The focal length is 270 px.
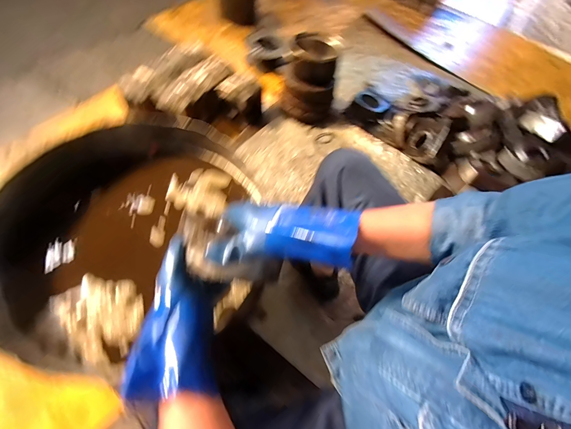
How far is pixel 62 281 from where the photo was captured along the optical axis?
0.586 meters

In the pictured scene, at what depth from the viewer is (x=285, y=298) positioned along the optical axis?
35.09 inches

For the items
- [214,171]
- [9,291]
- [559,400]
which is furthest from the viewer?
[214,171]

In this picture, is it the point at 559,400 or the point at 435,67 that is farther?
the point at 435,67

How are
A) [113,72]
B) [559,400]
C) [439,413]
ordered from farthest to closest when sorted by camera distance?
[113,72] → [439,413] → [559,400]

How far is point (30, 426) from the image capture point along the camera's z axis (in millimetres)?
758

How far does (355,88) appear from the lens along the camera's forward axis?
147.6 cm

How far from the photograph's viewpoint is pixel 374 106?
1.342 metres

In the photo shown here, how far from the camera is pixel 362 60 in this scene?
1.610 meters

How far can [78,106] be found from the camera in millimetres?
1210

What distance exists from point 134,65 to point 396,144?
2238 mm

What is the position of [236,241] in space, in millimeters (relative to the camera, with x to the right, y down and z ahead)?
(-68, 37, 377)

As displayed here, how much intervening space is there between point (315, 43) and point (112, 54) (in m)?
1.834

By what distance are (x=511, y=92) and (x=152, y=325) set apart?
2.206 metres

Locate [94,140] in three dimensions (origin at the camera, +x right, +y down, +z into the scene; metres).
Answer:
(-0.460, -0.178, 0.652)

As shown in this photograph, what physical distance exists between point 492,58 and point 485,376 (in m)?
2.300

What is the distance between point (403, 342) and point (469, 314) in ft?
0.222

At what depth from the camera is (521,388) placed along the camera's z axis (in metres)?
0.181

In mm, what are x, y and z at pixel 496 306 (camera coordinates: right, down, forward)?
(166, 72, 214)

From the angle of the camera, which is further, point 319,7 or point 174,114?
point 319,7

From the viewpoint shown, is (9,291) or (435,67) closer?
(9,291)

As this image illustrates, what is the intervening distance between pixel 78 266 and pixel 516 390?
738 millimetres

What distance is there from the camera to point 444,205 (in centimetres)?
34.4
